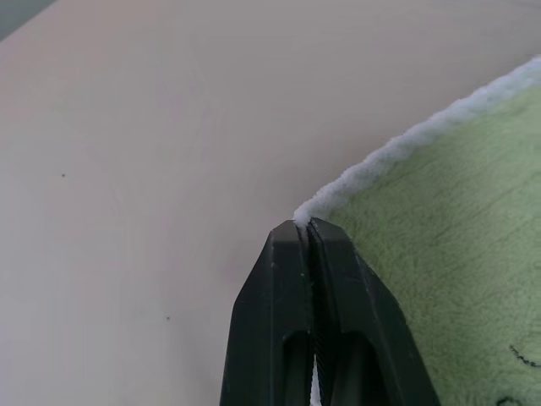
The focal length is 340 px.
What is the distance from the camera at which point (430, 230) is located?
0.096m

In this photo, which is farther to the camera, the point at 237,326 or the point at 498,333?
the point at 498,333

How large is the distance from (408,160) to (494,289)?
0.142ft

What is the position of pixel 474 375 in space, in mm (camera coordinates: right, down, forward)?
(51, 43, 82)

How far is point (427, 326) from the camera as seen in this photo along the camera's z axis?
0.288 feet

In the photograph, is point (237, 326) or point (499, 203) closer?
point (237, 326)

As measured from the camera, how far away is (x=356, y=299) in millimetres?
64

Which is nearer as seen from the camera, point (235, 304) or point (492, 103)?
point (235, 304)

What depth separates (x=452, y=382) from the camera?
0.082 meters

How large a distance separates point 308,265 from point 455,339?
4.4 centimetres

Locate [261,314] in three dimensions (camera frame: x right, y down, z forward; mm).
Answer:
(-2, 20, 62)

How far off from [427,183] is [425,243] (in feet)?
0.060

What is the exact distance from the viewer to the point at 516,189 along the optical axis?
3.76 inches

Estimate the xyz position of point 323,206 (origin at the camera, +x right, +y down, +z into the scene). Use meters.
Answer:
(0.016, 0.001, 0.099)

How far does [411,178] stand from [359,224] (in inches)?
0.86

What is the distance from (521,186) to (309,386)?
0.083m

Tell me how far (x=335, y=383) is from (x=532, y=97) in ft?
0.342

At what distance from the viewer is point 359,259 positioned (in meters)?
0.073

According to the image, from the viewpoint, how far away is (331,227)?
86 mm

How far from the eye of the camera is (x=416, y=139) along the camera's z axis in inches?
4.03

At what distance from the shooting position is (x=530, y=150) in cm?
9.7
